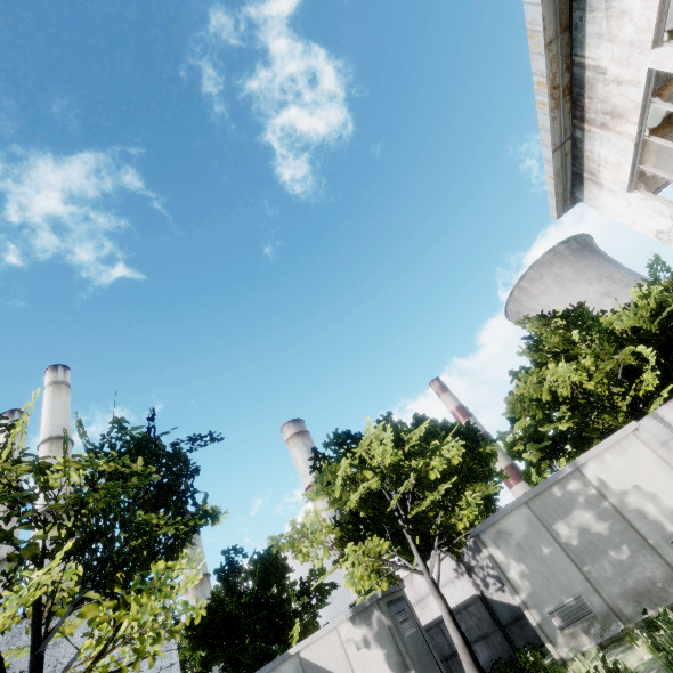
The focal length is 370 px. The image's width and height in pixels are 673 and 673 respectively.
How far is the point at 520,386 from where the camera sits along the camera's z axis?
14923mm

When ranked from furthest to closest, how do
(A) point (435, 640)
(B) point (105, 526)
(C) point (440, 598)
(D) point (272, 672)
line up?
(A) point (435, 640)
(D) point (272, 672)
(C) point (440, 598)
(B) point (105, 526)

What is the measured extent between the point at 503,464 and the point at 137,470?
75.8m

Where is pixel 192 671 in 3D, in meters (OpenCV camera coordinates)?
(-9.29, 21.52, 22.54)

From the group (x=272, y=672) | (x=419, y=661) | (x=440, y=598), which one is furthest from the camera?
(x=272, y=672)

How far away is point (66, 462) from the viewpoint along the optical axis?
27.7 ft

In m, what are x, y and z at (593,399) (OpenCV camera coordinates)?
(10.30, 2.58, 14.87)

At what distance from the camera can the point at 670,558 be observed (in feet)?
28.8

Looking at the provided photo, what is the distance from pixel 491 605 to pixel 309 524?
7808 millimetres

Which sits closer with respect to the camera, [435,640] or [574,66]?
[574,66]

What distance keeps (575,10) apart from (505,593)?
16.9 metres

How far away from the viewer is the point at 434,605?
1376 centimetres

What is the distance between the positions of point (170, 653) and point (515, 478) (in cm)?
6962

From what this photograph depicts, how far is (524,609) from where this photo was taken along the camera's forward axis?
31.6ft

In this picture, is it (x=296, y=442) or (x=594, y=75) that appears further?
(x=296, y=442)

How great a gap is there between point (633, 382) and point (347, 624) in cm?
1386

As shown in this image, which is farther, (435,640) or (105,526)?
(435,640)

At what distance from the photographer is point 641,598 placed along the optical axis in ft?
28.6

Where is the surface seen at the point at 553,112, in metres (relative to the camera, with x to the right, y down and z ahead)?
(5.85, -6.03, 10.21)

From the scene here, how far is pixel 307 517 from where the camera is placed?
1190 centimetres

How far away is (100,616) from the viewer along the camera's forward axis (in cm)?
725

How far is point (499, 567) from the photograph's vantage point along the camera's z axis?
10.3 metres

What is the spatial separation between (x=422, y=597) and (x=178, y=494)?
1056 centimetres
